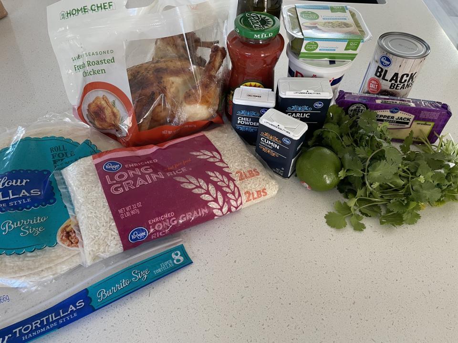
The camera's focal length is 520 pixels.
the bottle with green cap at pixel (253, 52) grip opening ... 71 millimeters.
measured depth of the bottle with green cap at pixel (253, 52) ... 687 millimeters.
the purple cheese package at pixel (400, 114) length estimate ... 156 millimeters.
